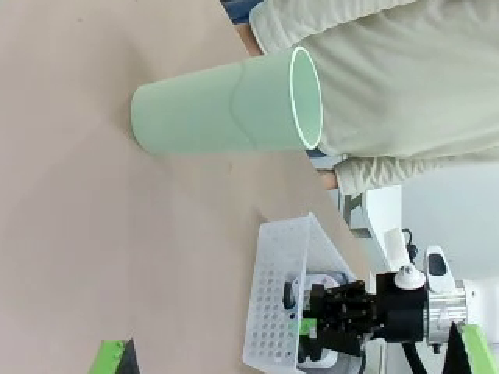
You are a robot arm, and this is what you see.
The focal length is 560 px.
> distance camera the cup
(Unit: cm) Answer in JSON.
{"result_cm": 46.1}
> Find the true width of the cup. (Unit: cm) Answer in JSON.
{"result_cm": 7.4}
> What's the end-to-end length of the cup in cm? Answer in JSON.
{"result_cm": 17.3}
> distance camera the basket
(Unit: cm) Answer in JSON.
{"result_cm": 70.9}
